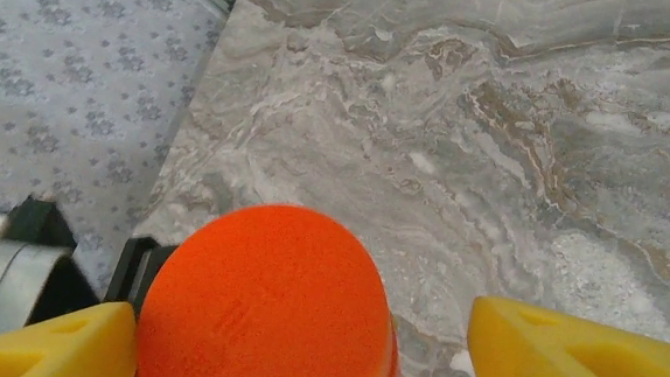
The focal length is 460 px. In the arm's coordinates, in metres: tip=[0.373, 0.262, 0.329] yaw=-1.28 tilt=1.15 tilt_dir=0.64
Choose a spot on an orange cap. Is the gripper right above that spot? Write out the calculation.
Orange cap: at (266, 327)
Spot straight below the gripper: (303, 322)
Error right in the picture ≈ 0.000 m
Error up in the picture ≈ -0.002 m
Picture right, in the arm's axes = (cos(yaw), sin(yaw)) = (cos(-1.28), sin(-1.28)) = (0.287, -0.958)
Picture up, in the arm's axes = (-sin(yaw), cos(yaw)) = (0.958, 0.287)
Move = error right × picture right + error up × picture up = 0.000 × (0.287, -0.958) + (-0.002) × (0.958, 0.287) = (-0.002, -0.001) m
Goal = tip + move = (0.373, 0.262) + (-0.002, -0.001) = (0.371, 0.261) m
Distance to move = √((-0.002)² + (-0.001)²) = 0.002 m
Lined up (within 0.02 m)? 0.002 < 0.02, so yes
